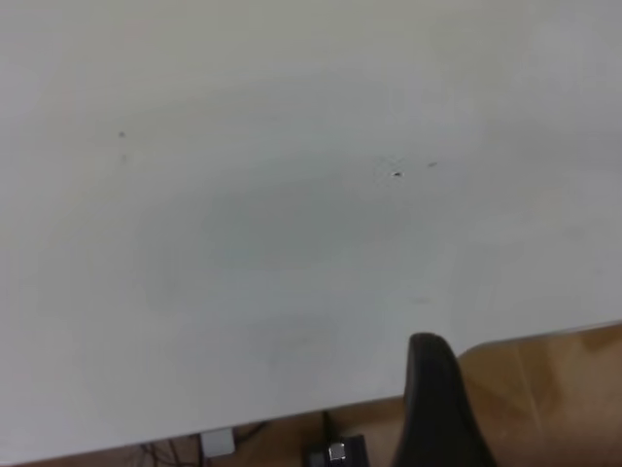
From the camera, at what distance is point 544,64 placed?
0.477 metres

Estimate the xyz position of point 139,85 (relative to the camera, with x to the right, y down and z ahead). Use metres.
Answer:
(-0.141, -0.123, 0.473)

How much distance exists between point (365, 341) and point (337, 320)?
0.080 ft

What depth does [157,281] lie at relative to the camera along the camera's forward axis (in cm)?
42.4

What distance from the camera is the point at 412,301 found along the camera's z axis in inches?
16.49

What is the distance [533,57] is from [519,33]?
25mm

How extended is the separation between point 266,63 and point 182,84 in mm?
69

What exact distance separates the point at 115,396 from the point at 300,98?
0.257 m

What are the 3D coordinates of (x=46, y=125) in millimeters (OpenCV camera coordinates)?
(-209, -89, 463)

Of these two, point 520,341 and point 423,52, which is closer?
point 520,341

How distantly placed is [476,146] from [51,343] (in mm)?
338

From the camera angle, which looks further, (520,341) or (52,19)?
(52,19)

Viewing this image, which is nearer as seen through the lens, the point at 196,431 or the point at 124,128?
the point at 196,431

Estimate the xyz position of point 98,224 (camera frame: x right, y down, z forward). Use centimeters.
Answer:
(-16.0, -1.2, 43.8)

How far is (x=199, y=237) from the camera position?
1.424 ft

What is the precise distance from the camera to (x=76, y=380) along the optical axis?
40.5cm

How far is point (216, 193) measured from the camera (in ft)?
1.459

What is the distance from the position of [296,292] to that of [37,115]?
9.70 inches

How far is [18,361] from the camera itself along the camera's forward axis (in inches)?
16.10

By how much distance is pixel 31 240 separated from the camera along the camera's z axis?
1.425 ft

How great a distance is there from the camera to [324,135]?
1.505 feet
